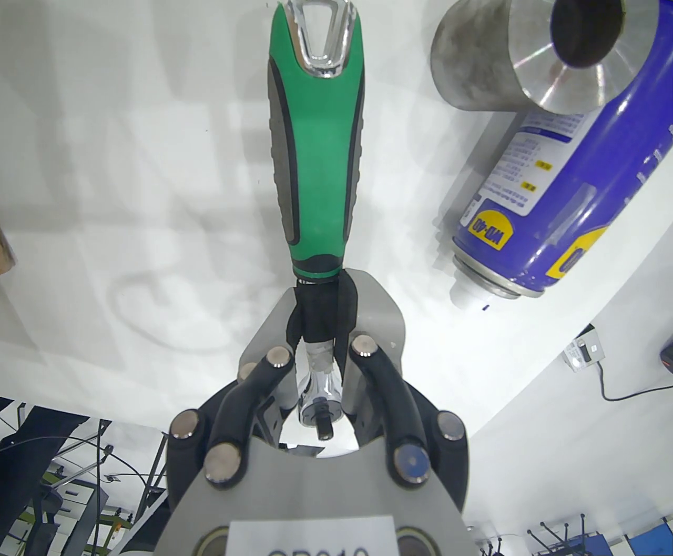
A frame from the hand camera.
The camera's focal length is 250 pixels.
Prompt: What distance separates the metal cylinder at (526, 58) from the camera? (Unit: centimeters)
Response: Close to 4.8 centimeters.

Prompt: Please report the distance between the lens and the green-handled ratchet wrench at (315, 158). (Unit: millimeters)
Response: 69 millimeters from the camera.

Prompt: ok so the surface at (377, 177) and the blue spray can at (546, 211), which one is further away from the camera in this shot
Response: The surface at (377, 177), it's more distant.

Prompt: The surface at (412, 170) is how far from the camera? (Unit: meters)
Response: About 0.109 meters from the camera.

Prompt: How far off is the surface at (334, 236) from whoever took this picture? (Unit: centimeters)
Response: The camera is 8.7 centimeters from the surface at (334, 236).

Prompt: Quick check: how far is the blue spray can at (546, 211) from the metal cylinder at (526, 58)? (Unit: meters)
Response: That's roughly 0.045 meters.

